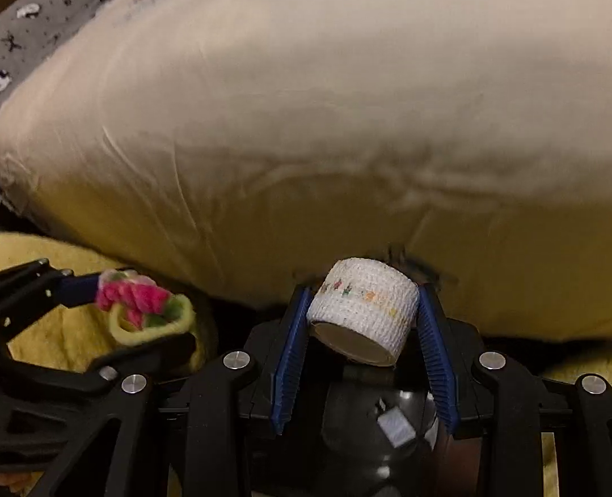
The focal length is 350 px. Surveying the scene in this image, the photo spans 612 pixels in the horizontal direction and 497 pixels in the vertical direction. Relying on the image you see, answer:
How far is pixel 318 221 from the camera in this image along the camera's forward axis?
6.87 inches

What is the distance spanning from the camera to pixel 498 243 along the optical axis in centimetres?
14.0

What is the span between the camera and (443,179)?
126mm

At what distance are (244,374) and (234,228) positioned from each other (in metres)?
0.141

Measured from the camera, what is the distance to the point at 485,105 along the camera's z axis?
0.104 meters

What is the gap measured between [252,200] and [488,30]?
0.449ft

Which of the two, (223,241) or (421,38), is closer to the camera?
(421,38)

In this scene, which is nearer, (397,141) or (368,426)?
(397,141)

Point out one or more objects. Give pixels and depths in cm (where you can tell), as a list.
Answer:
- large cream pillow [390, 120]: 12.2 cm
- glossy bag [373, 449]
- white gauze tape roll [361, 316]: 10.5 cm
- grey patterned cloth [38, 30]

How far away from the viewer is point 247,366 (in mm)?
79

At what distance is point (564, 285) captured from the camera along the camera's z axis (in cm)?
14.5

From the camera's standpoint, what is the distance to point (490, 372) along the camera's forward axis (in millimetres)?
68

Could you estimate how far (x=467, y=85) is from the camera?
10.5 cm

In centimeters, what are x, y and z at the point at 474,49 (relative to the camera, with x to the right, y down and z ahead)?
(5.9, -7.2, 10.1)

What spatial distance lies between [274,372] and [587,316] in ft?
0.625

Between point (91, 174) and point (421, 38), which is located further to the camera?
point (91, 174)

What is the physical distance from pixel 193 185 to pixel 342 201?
0.089 meters

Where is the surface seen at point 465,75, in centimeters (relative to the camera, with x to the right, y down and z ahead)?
(5.6, -6.2, 10.4)
